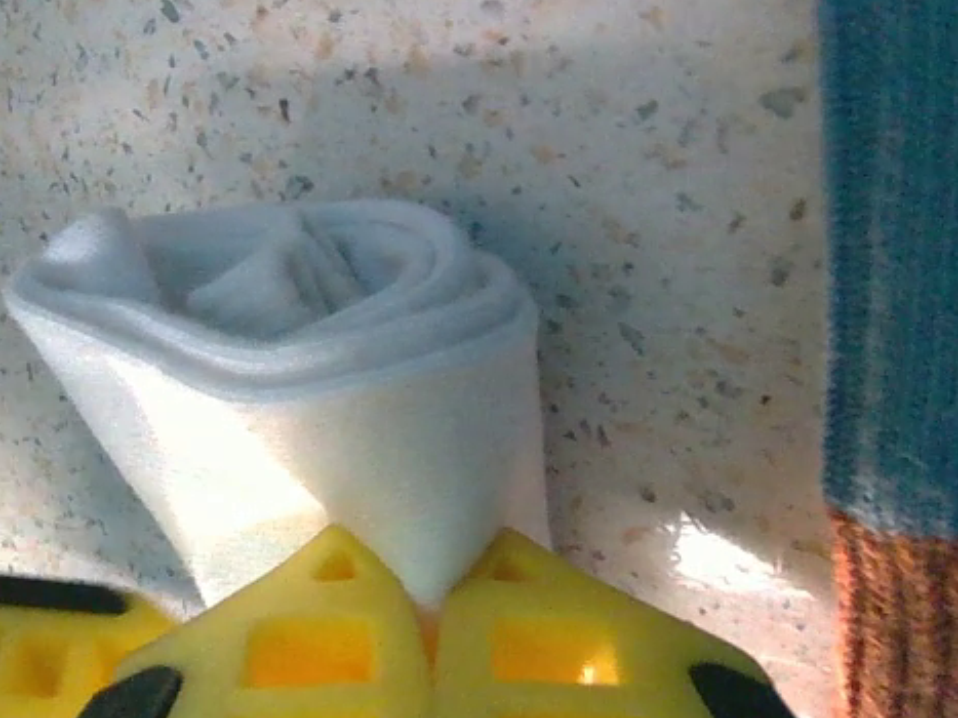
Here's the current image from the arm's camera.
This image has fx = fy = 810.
**Question:** What's the horizontal offset of the ribbed cuff from the tool tip in this view? [mm]
**Answer:** 49 mm right

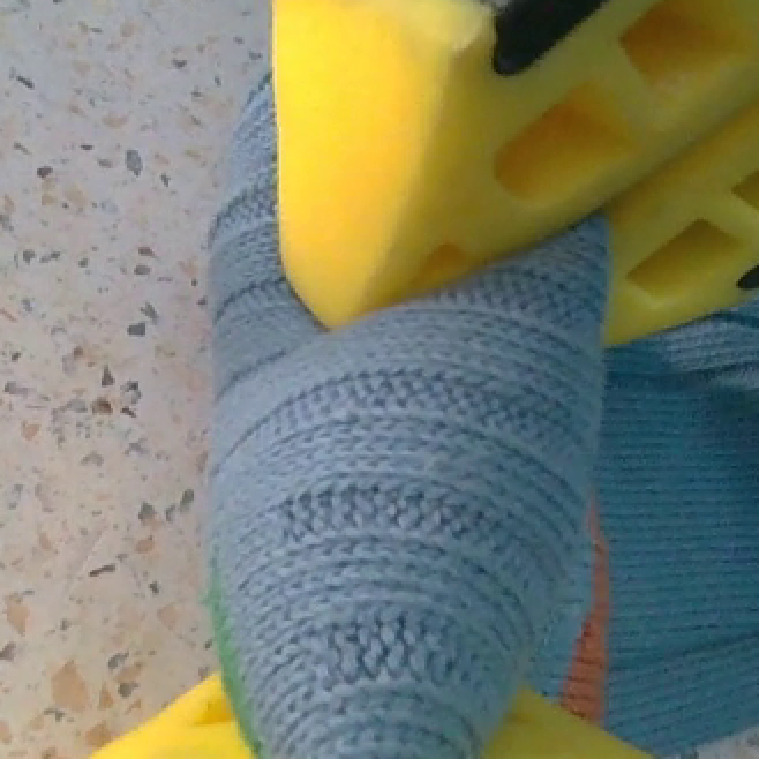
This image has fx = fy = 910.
**Question:** What's the horizontal offset of the sock at (404, 451) from the tool tip in this view? [mm]
**Answer:** 3 mm right

